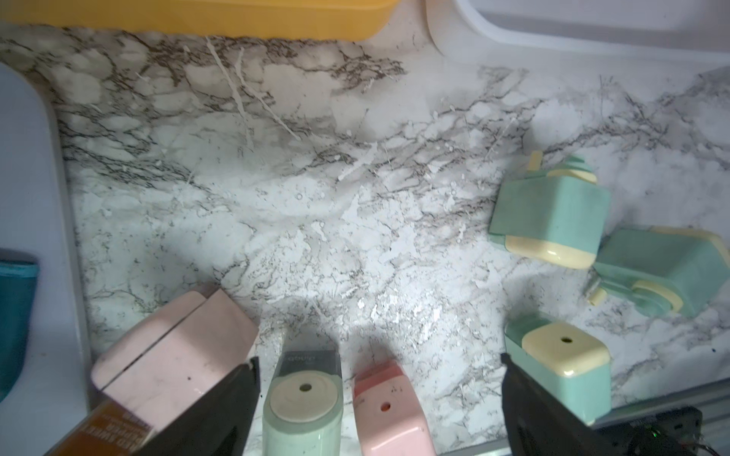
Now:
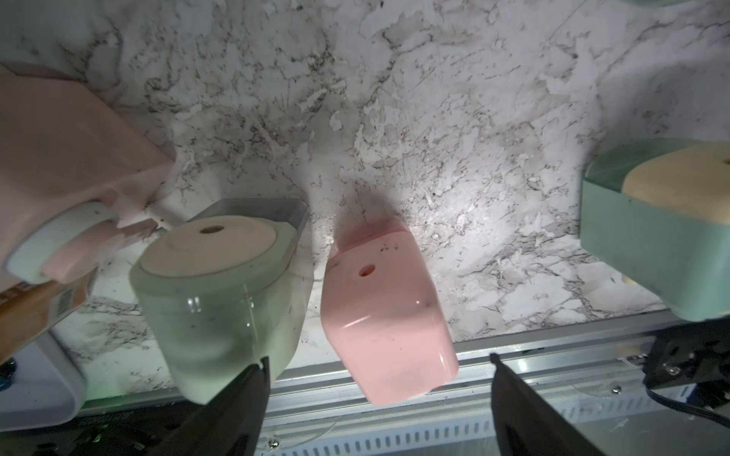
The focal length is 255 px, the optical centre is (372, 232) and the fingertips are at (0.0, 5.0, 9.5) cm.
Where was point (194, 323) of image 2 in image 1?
[304, 450]
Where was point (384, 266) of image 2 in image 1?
[395, 404]
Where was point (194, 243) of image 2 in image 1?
[300, 398]
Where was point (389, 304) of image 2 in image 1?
[402, 432]
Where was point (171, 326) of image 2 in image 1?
[290, 452]
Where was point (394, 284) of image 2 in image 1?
[403, 418]
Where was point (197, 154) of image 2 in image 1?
[273, 323]
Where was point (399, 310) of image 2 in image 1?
[407, 435]
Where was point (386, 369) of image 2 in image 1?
out of view
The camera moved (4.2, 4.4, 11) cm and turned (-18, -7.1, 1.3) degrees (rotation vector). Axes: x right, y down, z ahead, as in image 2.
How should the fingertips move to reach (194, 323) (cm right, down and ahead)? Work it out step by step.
Same point in image 1: (304, 450)
Lens distortion: small
Corrected for the turn = (304, 450) rotated by (18, 7.1, -1.3) degrees = (349, 336)
Shift in x = 349 − 194 = 155 px
Pixels from centre = 349 − 372 = -23 px
Depth = (focal length × move right − pixels from centre × move ahead) / shift = (255 × 4.2 − (-23) × 11) / 155 = (1071 − (-253)) / 155 = 1324 / 155 = 8.5 cm
Right of the camera = (x − centre x) × depth / focal length = (194 − 372) × 8.5 / 255 = -5.9 cm
Down from the camera = (y − centre y) × depth / focal length = (323 − 232) × 8.5 / 255 = 3.0 cm
From the fingertips = (right, down, depth) − fingertips = (-5.9, 3.0, 8.5) − (0.0, 5.0, 9.5) = (-5.9, -2.0, -1.0) cm
If I closed now, would that point be between the fingertips? no
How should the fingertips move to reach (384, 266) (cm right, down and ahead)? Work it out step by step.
Same point in image 1: (395, 404)
Lens distortion: small
Corrected for the turn = (395, 404) rotated by (18, 7.1, -1.3) degrees = (425, 306)
Shift in x = 425 − 384 = 41 px
Pixels from centre = 425 − 372 = 53 px
Depth = (focal length × move right − pixels from centre × move ahead) / shift = (255 × 4.2 − 53 × 11) / 41 = (1071 − 583) / 41 = 488 / 41 = 11.9 cm
Right of the camera = (x − centre x) × depth / focal length = (384 − 372) × 11.9 / 255 = 0.6 cm
Down from the camera = (y − centre y) × depth / focal length = (266 − 232) × 11.9 / 255 = 1.6 cm
From the fingertips = (right, down, depth) − fingertips = (0.6, 1.6, 11.9) − (0.0, 5.0, 9.5) = (0.6, -3.4, 2.4) cm
If I closed now, would that point be between the fingertips? no
